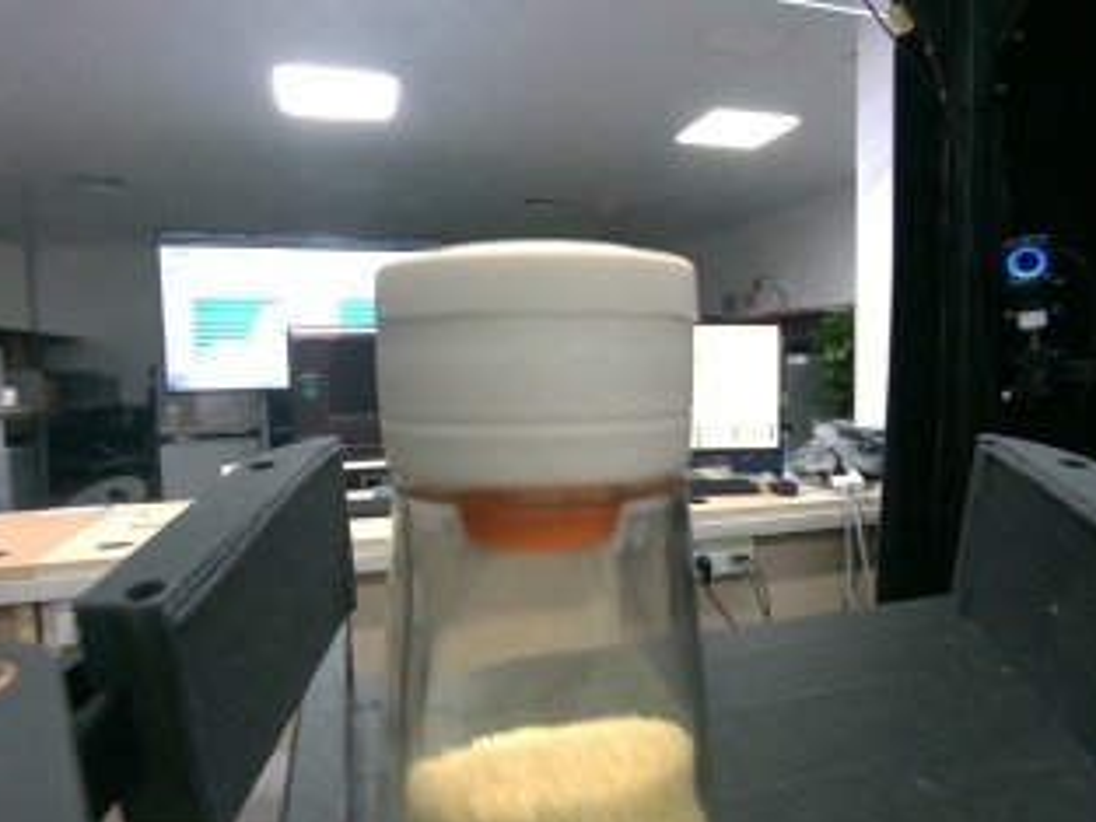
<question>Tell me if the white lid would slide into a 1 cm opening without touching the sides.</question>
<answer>no</answer>
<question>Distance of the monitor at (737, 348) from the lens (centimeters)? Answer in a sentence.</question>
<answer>Along the camera's viewing axis, the monitor at (737, 348) is 182.3 cm out.</answer>
